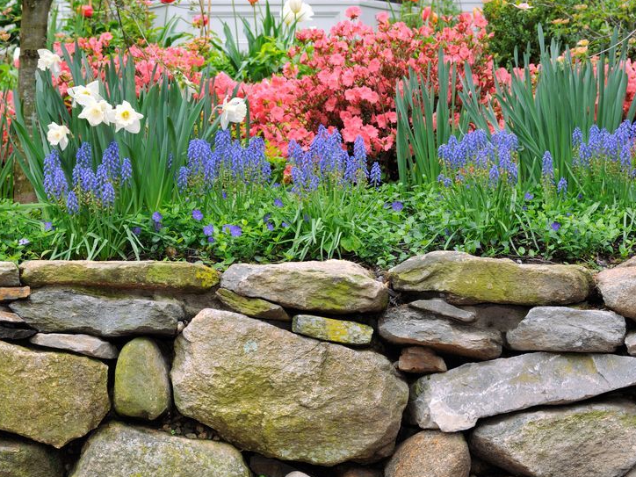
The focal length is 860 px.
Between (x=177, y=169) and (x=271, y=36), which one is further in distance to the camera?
(x=271, y=36)

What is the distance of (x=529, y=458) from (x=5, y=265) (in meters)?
1.91

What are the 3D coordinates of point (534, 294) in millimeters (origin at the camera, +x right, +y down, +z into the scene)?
(740, 192, 2963)

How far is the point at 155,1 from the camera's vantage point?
1058 cm

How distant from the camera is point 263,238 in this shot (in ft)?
10.5

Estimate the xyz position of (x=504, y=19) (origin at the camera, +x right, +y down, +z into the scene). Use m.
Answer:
(1.61, -1.88, 7.51)

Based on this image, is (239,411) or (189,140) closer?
(239,411)

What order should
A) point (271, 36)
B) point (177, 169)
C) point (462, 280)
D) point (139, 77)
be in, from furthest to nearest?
1. point (271, 36)
2. point (139, 77)
3. point (177, 169)
4. point (462, 280)

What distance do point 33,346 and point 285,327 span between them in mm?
889

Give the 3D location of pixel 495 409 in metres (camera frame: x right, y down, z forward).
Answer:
(0.60, 0.59, 2.95)

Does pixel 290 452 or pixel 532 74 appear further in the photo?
pixel 532 74

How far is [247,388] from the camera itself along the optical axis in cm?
295

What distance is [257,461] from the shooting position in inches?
123

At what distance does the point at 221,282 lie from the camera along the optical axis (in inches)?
120

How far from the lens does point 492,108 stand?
4.39 metres

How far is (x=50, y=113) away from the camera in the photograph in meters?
3.51

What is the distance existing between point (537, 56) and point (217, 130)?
4.44 meters

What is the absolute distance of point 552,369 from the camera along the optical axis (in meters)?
2.96

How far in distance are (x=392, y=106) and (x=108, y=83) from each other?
5.83 ft

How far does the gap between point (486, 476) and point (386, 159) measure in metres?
2.13

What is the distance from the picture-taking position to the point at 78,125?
3.43m

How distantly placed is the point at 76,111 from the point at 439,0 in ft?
19.8

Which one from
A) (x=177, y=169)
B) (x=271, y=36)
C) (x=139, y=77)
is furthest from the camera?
(x=271, y=36)
